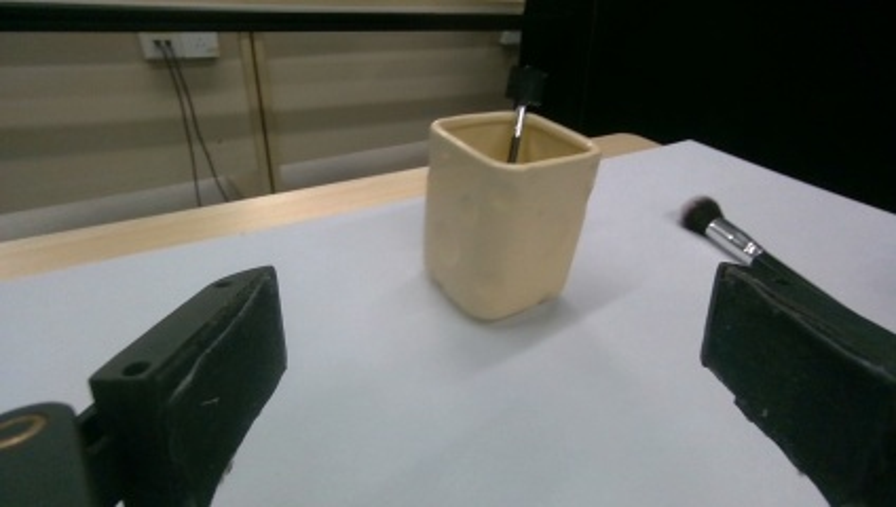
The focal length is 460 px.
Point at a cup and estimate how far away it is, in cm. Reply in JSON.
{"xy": [510, 227], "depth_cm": 24.7}
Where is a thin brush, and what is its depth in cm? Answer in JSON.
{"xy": [516, 117], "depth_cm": 30.3}
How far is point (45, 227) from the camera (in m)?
1.121
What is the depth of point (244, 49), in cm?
125.0
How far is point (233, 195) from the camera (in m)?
1.429
